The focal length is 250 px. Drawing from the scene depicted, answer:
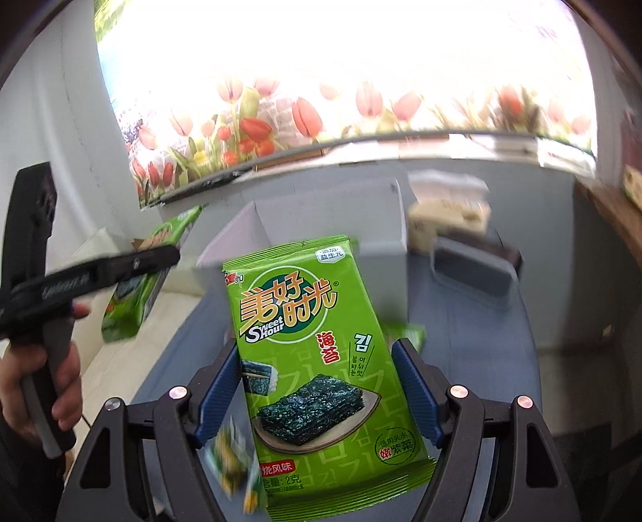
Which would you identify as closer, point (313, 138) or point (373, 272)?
point (373, 272)

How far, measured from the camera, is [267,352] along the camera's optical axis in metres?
0.103

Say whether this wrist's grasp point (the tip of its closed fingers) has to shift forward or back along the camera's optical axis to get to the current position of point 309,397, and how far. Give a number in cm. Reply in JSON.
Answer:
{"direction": "back", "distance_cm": 3.7}

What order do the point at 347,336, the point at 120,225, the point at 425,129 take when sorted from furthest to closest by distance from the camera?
the point at 120,225
the point at 425,129
the point at 347,336

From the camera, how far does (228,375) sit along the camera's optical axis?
3.59 inches

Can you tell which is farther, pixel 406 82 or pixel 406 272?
pixel 406 82

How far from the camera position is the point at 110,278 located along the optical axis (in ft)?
0.351

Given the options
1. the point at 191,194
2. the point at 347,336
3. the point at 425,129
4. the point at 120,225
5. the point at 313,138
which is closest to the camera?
the point at 347,336

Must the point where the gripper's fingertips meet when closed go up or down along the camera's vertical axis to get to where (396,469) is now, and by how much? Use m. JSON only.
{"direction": "down", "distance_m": 0.042}

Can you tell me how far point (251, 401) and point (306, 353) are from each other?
0.032 metres

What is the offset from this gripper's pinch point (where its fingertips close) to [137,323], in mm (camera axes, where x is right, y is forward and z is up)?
(-135, 18, 3)

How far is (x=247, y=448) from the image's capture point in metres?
0.221

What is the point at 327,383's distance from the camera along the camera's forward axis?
96 millimetres

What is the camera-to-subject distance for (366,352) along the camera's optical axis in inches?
4.05

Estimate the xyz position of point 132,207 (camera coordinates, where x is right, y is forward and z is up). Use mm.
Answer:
(-917, 940, 349)

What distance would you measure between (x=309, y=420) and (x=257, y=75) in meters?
0.623

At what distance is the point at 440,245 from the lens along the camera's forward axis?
12.40 inches

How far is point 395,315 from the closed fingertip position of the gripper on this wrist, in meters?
0.203

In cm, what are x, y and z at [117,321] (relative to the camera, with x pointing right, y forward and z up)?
(-16.0, 14.9, -3.6)

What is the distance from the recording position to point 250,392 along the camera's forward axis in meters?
0.095

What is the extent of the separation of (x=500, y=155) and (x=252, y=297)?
23.79 inches

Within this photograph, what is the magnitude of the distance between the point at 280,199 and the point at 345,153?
0.836ft

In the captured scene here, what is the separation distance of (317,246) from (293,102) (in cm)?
48.7

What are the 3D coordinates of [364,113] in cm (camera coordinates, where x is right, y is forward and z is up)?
(10.2, 43.3, 34.8)

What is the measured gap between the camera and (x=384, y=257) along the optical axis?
25.0cm

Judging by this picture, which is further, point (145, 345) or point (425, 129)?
point (145, 345)

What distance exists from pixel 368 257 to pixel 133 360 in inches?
38.45
